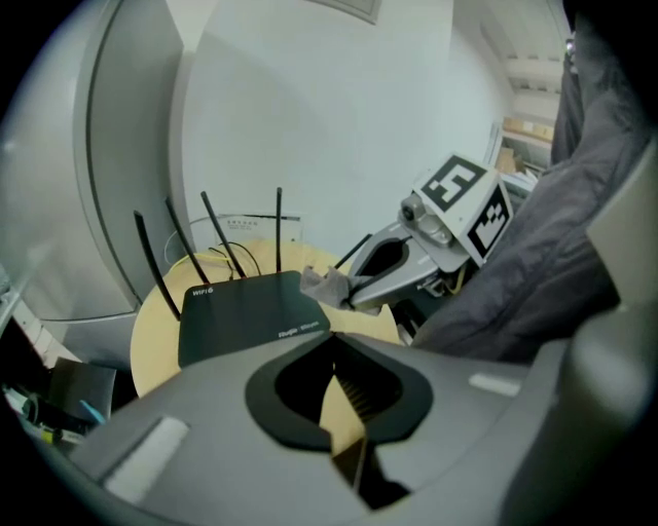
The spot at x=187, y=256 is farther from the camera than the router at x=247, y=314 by 0.109 m.
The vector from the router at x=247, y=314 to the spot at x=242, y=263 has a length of 0.209 m.
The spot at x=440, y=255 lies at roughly 0.123 m from the camera.
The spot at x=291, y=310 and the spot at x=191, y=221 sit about 0.490 m from each other.
